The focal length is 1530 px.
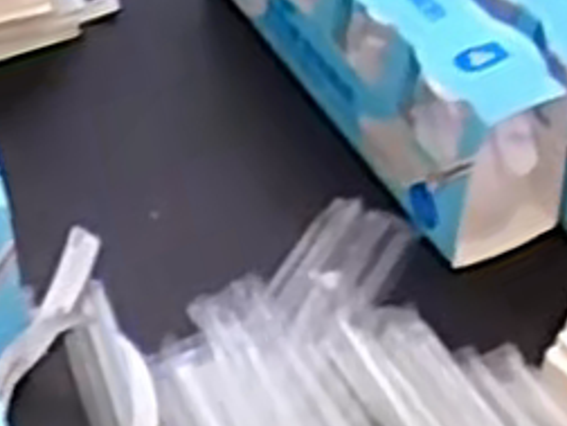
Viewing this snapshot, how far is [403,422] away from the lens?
0.68m

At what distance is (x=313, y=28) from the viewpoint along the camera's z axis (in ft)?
2.65

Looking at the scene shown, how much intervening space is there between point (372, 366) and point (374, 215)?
0.333 feet

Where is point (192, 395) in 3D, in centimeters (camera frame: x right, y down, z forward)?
(-4.0, 7.9, 66.4)

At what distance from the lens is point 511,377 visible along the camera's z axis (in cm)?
69.7

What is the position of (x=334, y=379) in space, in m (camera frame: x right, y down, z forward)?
(0.022, 0.074, 0.692)

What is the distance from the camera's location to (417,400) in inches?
27.06

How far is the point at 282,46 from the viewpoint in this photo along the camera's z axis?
0.84 m

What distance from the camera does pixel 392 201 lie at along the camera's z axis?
788 millimetres

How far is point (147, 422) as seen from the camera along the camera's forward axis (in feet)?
2.12

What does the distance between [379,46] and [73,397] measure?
0.23 metres

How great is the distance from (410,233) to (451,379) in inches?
3.87

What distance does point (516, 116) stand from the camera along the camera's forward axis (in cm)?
71.9

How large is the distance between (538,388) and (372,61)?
0.18 metres

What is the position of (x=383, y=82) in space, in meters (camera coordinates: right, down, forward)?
(0.049, -0.064, 0.757)

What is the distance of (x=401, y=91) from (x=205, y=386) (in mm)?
178

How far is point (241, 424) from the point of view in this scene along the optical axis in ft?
2.17
